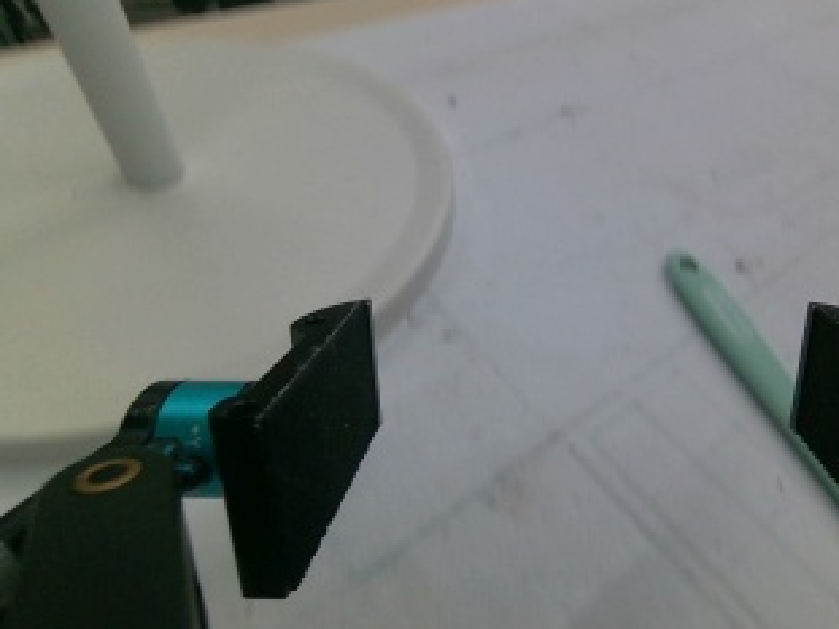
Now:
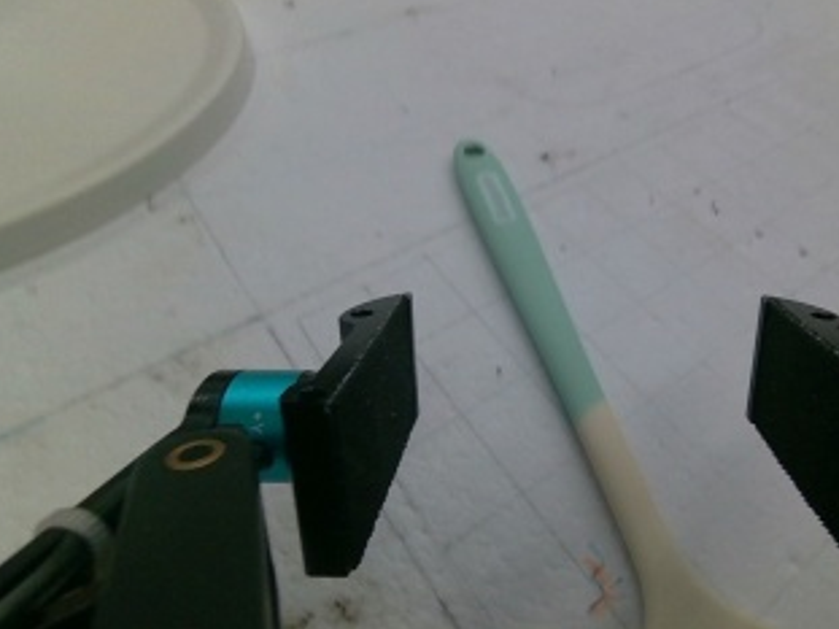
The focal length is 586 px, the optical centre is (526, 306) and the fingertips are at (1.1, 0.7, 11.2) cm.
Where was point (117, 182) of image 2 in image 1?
[392, 301]
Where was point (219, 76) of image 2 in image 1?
[444, 192]
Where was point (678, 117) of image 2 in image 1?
[836, 223]
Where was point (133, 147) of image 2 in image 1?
[396, 265]
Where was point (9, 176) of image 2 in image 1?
[301, 299]
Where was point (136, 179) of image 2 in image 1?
[404, 297]
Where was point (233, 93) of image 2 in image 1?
[452, 205]
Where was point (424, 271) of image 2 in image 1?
[681, 385]
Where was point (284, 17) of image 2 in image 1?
[452, 117]
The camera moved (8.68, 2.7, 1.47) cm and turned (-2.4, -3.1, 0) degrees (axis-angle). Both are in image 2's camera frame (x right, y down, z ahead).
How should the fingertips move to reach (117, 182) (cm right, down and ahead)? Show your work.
Same point in image 1: (392, 301)
Lens distortion: small
Corrected for the turn = (392, 301) rotated by (2.4, 3.1, 0) degrees = (425, 277)
Shift in x = 425 − 117 = 308 px
Pixels from centre = 425 − 526 = -101 px
Depth = (focal length × move right − pixels from centre × move ahead) / shift = (586 × 8.68 − (-101) × 1.47) / 308 = (5086.48 − (-148.47)) / 308 = 5234.95 / 308 = 17.0 cm
Right of the camera = (x − centre x) × depth / focal length = (117 − 526) × 17.0 / 586 = -11.9 cm
Down from the camera = (y − centre y) × depth / focal length = (182 − 306) × 17.0 / 586 = -3.6 cm
Offset = (right, down, depth) − fingertips = (-11.9, -3.6, 17.0) − (1.1, 0.7, 11.2) = (-13.0, -4.3, 5.8) cm
Between the fingers? no
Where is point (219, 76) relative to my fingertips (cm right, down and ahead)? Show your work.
Same point in image 1: (444, 192)
Lens distortion: small
Corrected for the turn = (444, 192) rotated by (2.4, 3.1, 0) degrees = (476, 167)
Shift in x = 476 − 219 = 257 px
Pixels from centre = 476 − 526 = -50 px
Depth = (focal length × move right − pixels from centre × move ahead) / shift = (586 × 8.68 − (-50) × 1.47) / 257 = (5086.48 − (-73.5)) / 257 = 5159.98 / 257 = 20.1 cm
Right of the camera = (x − centre x) × depth / focal length = (219 − 526) × 20.1 / 586 = -10.5 cm
Down from the camera = (y − centre y) × depth / focal length = (76 − 306) × 20.1 / 586 = -7.9 cm
Offset = (right, down, depth) − fingertips = (-10.5, -7.9, 20.1) − (1.1, 0.7, 11.2) = (-11.6, -8.6, 8.9) cm
Between the fingers? no
